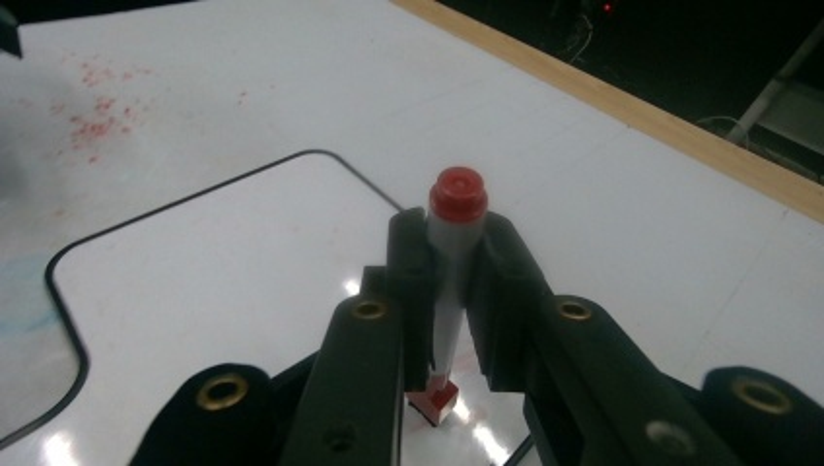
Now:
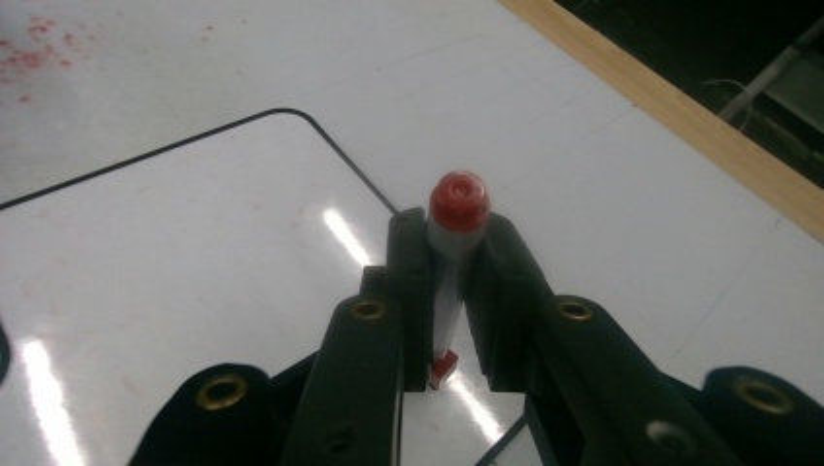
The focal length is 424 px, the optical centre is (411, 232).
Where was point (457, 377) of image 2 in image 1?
hidden
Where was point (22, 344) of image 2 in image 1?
[96, 355]
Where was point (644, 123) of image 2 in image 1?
[640, 140]
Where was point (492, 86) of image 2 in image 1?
[495, 120]
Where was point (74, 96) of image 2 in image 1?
[133, 154]
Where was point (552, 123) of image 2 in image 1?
[555, 146]
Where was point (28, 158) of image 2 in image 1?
[97, 204]
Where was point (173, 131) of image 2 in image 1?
[218, 175]
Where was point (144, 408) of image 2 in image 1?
hidden
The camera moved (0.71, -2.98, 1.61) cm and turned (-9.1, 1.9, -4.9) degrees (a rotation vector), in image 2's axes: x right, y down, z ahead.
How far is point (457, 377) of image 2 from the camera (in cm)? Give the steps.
In image 1: hidden, so can't triangulate
Estimated depth ≈ 17.4 cm
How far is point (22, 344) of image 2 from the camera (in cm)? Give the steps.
In image 1: (96, 355)
Lens distortion: small
Corrected for the turn = (96, 355) rotated by (9.1, -1.9, 4.9) degrees = (76, 259)
Parallax in y = 259 - 344 = -85 px
Pixels from centre = 259 - 232 = 27 px
Depth = (focal length · move down - pixels from centre · move ahead) / parallax = (424 · (-2.98) - 27 · 1.61) / (-85) = (-1263.52 - 43.47) / (-85) = -1306.99 / (-85) = 15.4 cm
